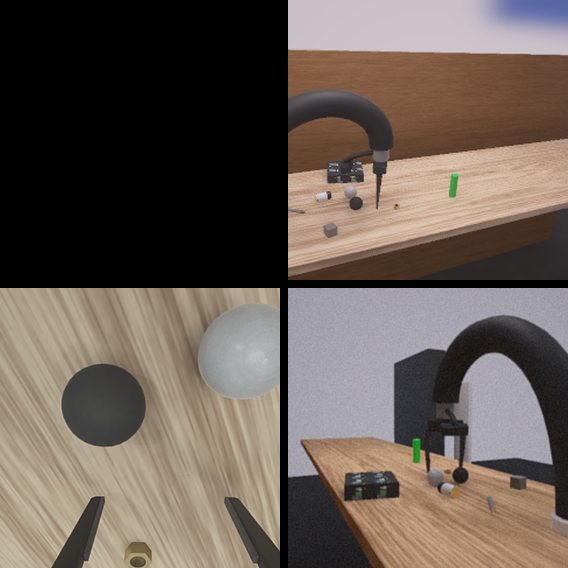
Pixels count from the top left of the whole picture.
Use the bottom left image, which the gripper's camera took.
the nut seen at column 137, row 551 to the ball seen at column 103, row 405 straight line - 12.9 cm
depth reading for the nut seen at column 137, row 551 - 16.3 cm
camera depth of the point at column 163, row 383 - 12.7 cm
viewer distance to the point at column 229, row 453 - 14.2 cm
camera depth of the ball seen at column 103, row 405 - 8.9 cm
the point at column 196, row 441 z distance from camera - 13.9 cm
